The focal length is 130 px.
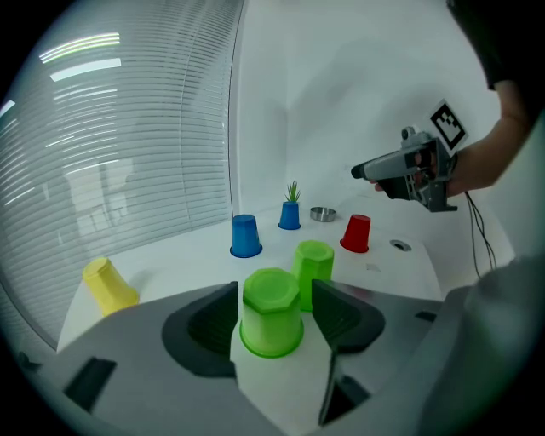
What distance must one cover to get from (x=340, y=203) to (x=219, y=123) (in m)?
0.548

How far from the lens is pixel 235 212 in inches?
19.55

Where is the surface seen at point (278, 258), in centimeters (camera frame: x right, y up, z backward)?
(1.2, -8.7, -26.5)

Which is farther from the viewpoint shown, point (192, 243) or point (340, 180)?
point (340, 180)

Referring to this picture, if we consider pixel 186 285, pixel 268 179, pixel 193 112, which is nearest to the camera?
pixel 186 285

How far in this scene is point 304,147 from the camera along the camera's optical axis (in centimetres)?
53.1

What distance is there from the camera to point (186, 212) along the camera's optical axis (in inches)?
15.01

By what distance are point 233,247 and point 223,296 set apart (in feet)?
0.662

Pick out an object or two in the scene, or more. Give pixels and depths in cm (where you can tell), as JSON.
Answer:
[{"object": "blue cup", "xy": [244, 236], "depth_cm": 25.5}, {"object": "yellow cup", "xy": [107, 286]}]

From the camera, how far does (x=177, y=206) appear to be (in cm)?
35.7

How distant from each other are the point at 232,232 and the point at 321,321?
0.744 ft

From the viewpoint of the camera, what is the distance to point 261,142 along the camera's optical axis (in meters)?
0.490

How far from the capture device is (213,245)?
0.305 m

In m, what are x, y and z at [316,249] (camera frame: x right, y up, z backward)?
(0.055, -0.041, -0.153)

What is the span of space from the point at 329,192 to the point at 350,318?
0.520 meters

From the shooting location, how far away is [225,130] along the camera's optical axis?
1.281ft

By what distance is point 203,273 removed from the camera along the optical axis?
214mm

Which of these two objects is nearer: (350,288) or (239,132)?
(350,288)
